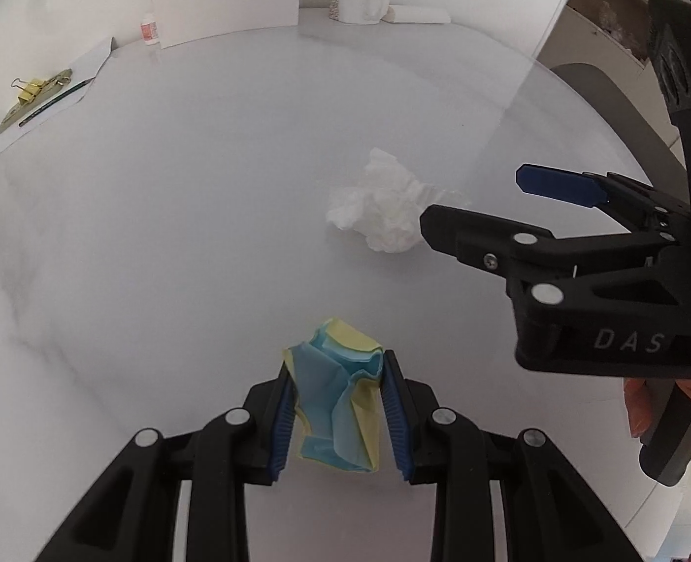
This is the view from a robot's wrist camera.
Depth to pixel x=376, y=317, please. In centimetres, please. ~16.0 centimetres.
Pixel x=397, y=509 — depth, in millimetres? ~121 millimetres.
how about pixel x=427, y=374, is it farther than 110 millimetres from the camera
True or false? True.
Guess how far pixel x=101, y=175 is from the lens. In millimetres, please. ~173 millimetres.
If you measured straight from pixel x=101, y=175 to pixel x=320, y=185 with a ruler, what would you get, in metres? ~0.179 metres.
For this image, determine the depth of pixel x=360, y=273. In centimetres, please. ~16.8 centimetres.
